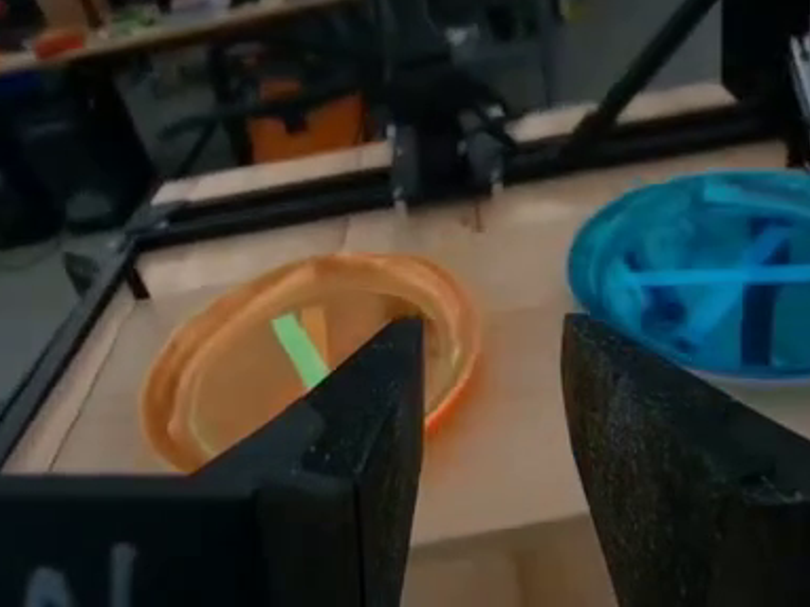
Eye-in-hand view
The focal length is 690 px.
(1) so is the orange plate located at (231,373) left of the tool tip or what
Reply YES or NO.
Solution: YES.
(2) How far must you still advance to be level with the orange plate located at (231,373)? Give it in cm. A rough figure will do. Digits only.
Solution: 19
